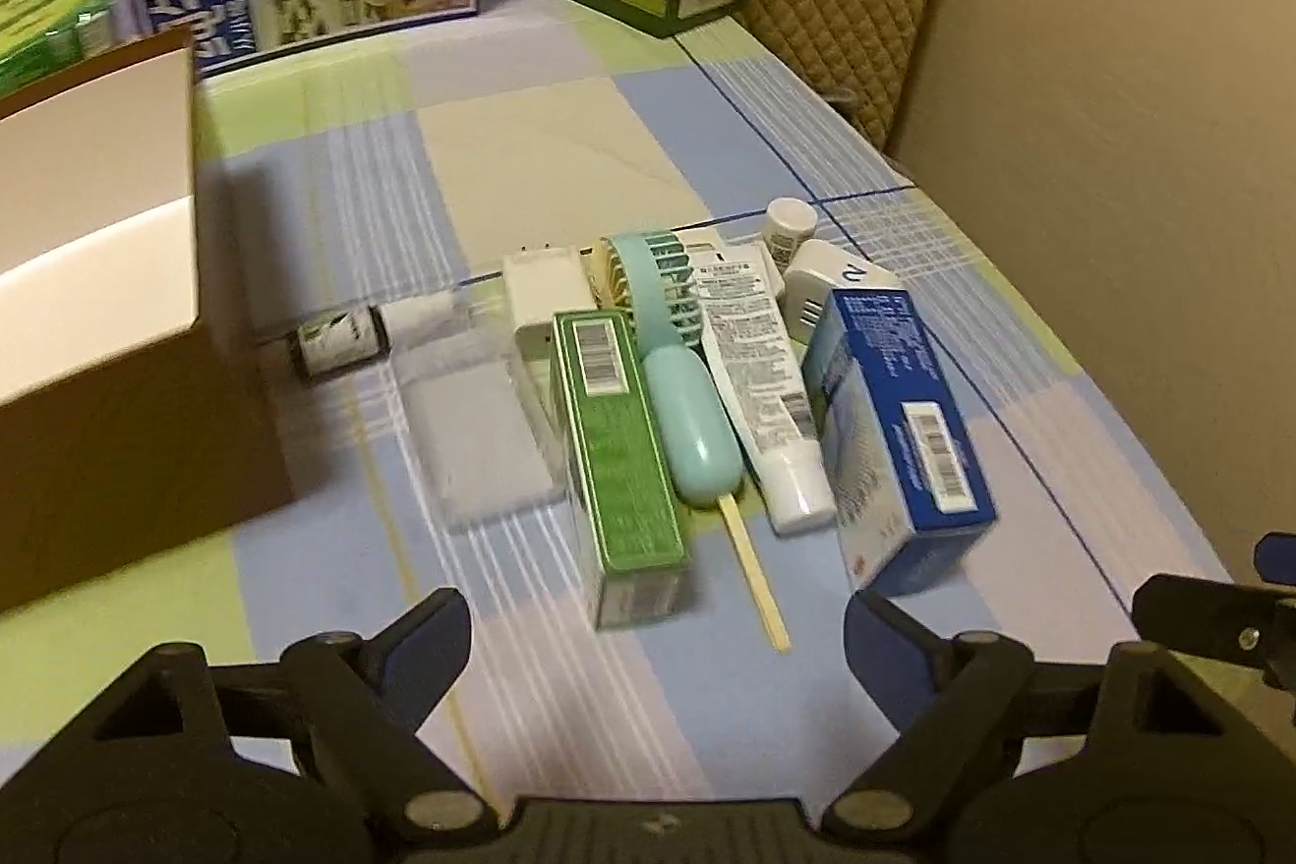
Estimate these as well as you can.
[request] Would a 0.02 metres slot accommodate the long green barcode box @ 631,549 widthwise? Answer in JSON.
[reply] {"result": false}
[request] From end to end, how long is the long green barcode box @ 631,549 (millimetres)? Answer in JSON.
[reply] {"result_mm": 125}
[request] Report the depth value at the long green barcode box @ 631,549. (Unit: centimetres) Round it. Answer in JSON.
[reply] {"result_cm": 24}
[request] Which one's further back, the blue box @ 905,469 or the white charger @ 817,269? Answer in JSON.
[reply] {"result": "white charger"}
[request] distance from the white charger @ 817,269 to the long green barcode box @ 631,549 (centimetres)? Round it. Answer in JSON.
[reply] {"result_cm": 18}
